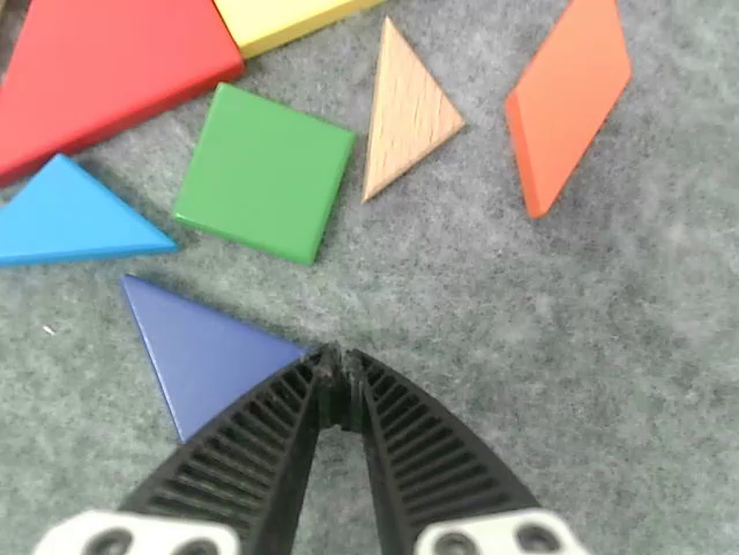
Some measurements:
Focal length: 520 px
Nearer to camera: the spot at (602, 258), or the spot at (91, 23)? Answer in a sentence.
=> Looking at the spot at (602, 258) and the spot at (91, 23), the camera sits closer to the spot at (91, 23).
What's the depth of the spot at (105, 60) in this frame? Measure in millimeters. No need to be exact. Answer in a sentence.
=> From the viewpoint of this photo, the spot at (105, 60) is 124 mm away.
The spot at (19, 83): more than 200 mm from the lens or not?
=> No
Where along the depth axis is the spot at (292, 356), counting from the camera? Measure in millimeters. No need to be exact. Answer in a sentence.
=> From where the picture was taken, the spot at (292, 356) is about 124 mm away.
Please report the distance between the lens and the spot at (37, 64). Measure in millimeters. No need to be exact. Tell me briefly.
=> The spot at (37, 64) is at a depth of 121 mm.
